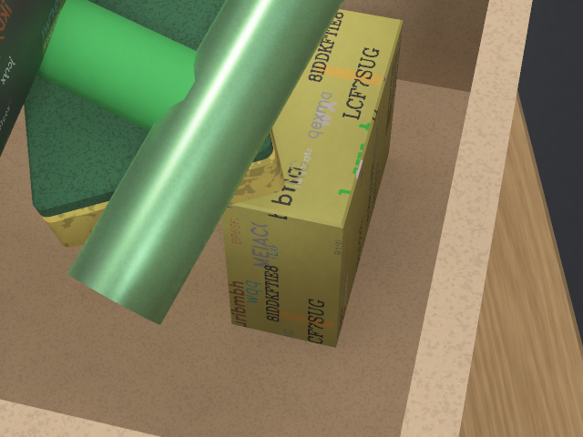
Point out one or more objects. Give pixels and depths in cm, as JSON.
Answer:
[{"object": "box", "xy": [322, 190], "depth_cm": 31.1}]

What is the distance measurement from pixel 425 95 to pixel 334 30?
0.088 meters

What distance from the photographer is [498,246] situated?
38.8 cm

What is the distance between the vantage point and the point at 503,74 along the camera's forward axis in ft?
0.671

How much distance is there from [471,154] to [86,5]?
0.136 metres

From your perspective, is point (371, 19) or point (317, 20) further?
point (371, 19)

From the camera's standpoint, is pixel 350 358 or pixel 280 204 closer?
pixel 280 204

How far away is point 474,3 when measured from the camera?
0.393 metres

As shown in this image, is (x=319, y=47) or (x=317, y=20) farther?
(x=319, y=47)

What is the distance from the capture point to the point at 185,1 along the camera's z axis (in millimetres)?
317

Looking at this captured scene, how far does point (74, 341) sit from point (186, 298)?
0.134ft

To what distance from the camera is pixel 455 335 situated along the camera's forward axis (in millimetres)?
170

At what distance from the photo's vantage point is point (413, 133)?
417mm

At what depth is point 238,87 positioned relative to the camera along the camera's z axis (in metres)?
0.266

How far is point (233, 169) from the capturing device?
0.883 feet

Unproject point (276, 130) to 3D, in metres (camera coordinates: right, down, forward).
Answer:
(-0.005, -0.027, 0.325)

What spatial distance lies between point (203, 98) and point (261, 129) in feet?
0.057

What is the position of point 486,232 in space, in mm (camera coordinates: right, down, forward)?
(33, 2, 182)
